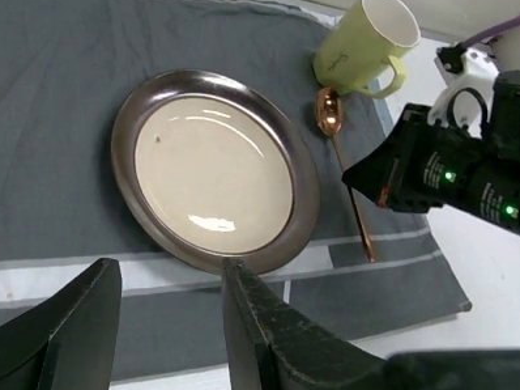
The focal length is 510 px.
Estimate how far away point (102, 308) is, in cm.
12.0
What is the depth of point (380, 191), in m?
0.483
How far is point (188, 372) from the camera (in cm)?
42.8
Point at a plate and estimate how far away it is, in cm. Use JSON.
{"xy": [217, 177], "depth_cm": 50.9}
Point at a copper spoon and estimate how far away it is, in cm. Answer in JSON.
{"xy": [328, 106], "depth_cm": 59.9}
